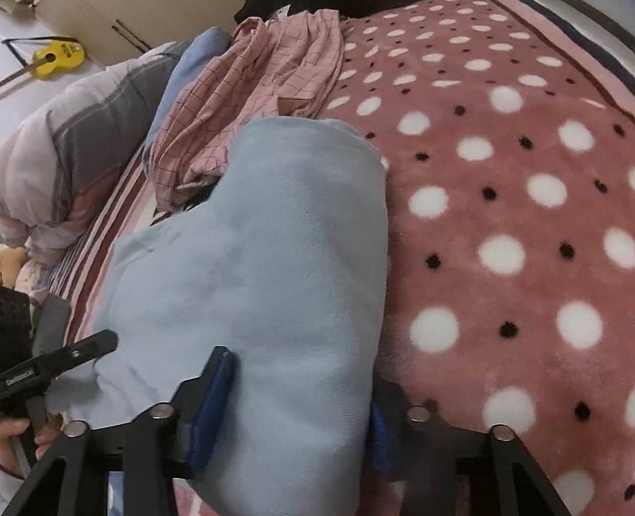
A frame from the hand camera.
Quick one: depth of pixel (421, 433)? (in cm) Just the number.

6.7

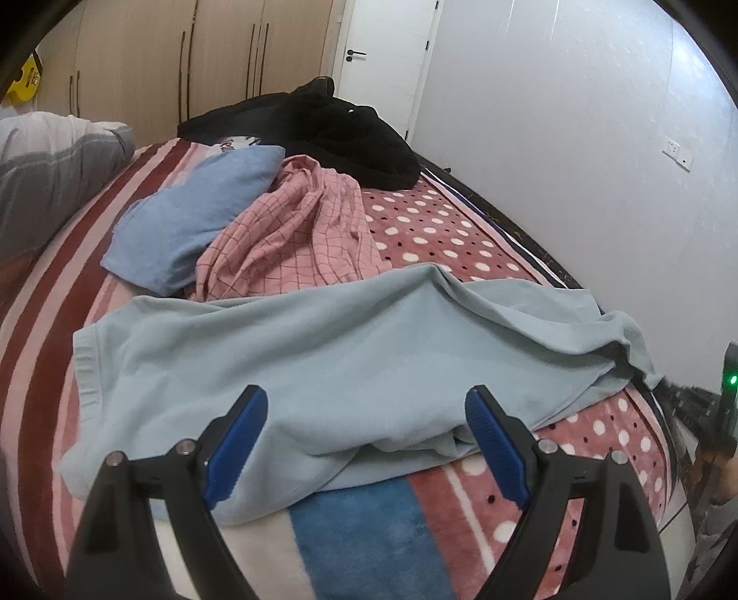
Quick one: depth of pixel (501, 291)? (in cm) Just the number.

29.0

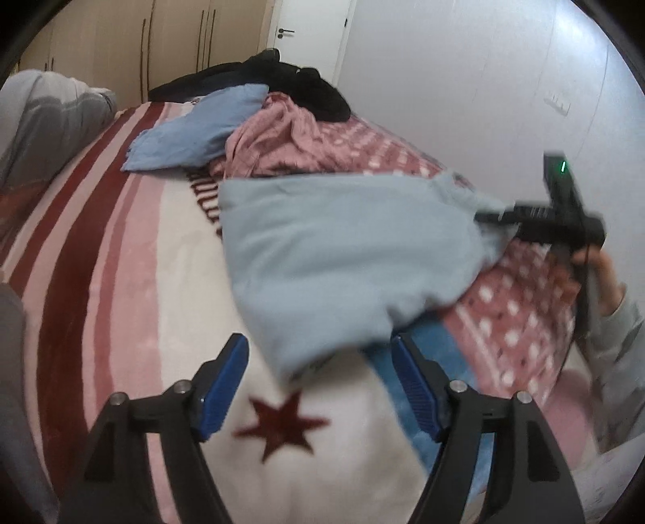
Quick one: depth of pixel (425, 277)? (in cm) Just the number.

19.7

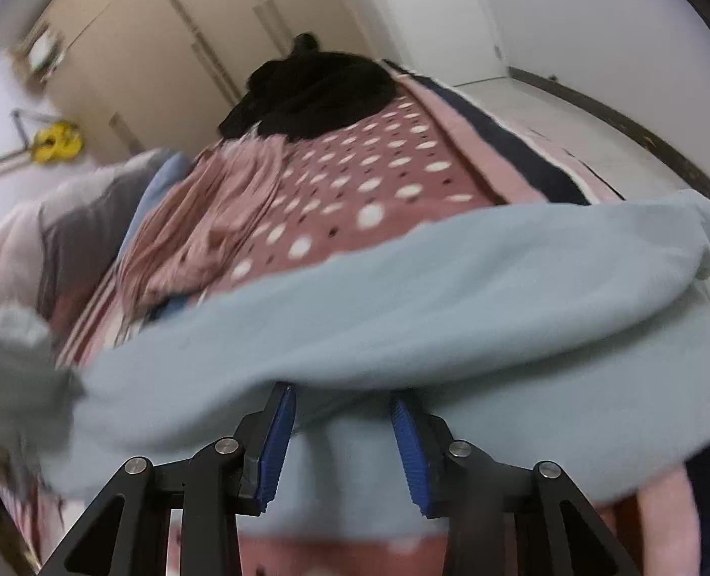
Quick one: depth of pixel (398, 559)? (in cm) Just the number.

7.6

